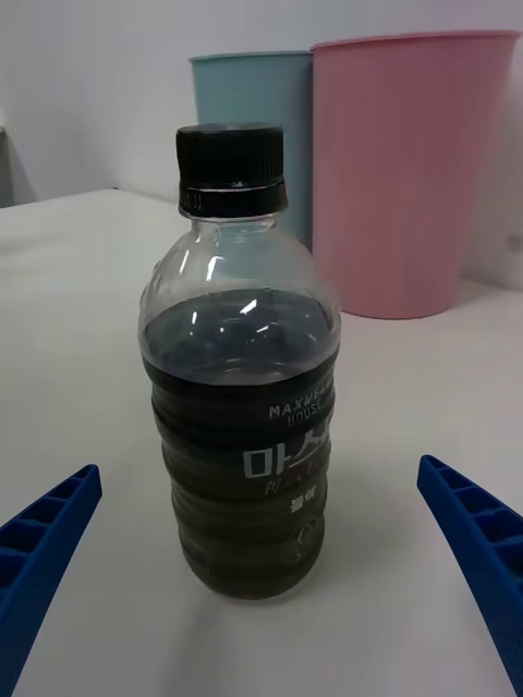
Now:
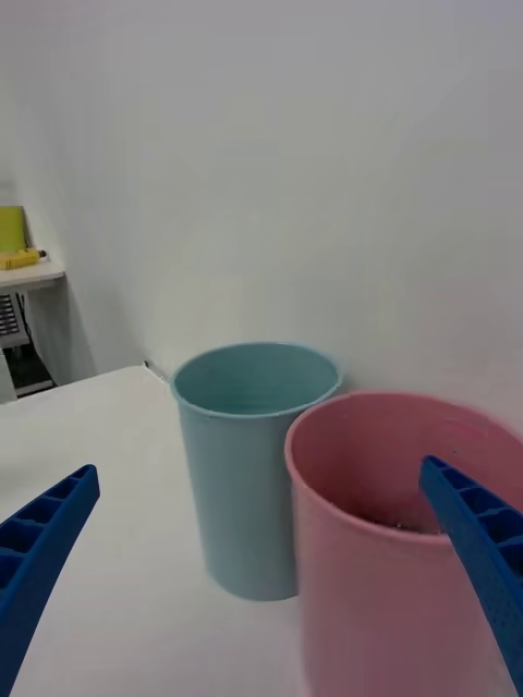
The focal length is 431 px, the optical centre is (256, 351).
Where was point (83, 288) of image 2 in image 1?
[30, 134]
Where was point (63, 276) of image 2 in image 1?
[2, 132]
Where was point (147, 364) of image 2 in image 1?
[116, 190]
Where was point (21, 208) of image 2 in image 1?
out of view
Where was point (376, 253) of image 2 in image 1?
out of view
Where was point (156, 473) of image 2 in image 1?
[152, 235]
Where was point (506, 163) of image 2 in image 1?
out of view
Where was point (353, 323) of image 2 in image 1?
[347, 21]
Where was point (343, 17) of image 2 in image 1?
out of view
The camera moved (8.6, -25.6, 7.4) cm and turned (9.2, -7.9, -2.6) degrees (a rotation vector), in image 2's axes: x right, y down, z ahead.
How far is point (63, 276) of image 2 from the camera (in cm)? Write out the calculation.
Same point in image 1: (2, 132)
Lens distortion: too large to triangulate
Depth by eye ≈ 157.5 cm
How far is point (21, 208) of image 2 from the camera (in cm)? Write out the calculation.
Same point in image 1: out of view, so can't triangulate
Depth by eye ≈ 192.9 cm
